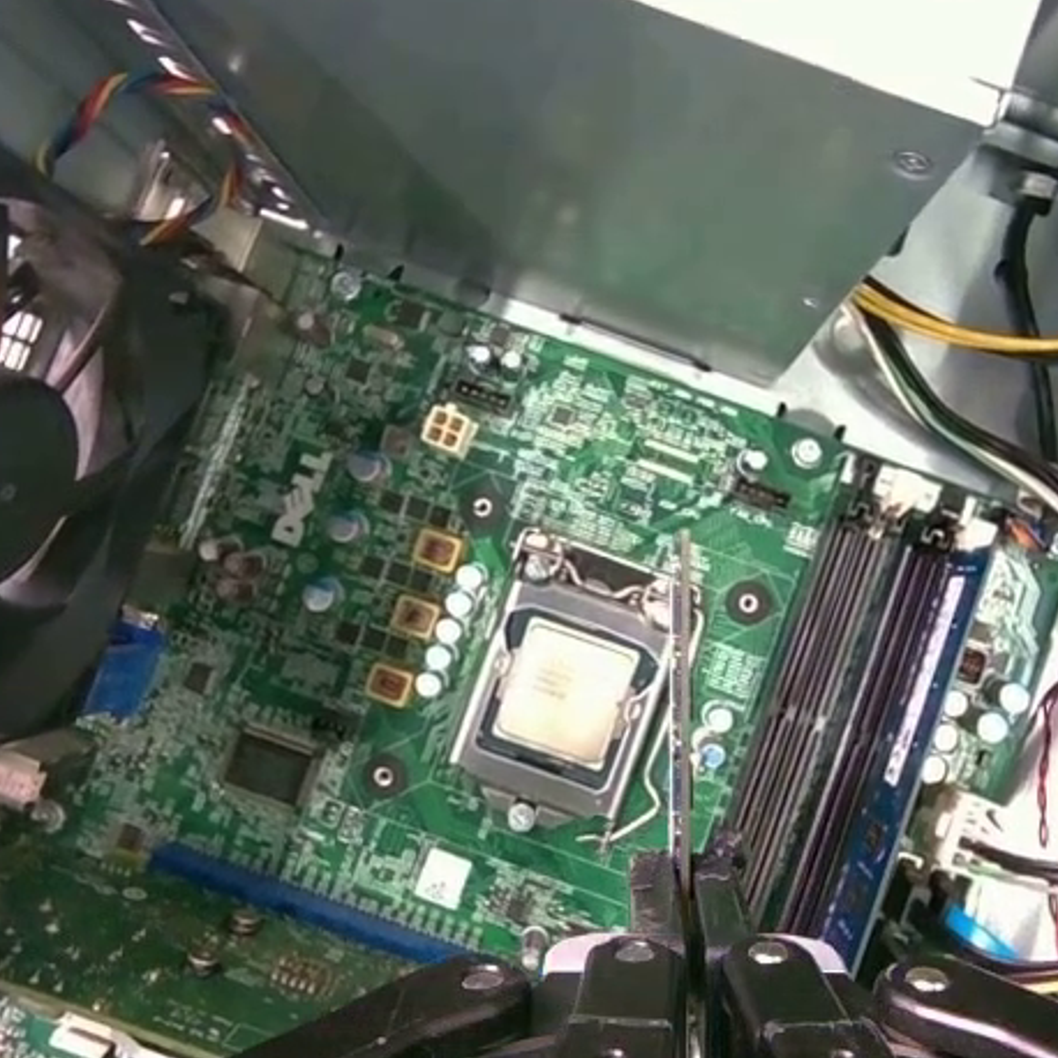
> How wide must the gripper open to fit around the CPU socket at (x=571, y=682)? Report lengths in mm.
Close to 47 mm.
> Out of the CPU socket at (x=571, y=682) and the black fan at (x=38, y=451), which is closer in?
The black fan is nearer.
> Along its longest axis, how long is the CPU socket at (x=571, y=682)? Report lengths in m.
About 0.066 m.
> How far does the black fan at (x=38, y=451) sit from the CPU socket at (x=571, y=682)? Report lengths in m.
Roughly 0.131 m in a straight line.
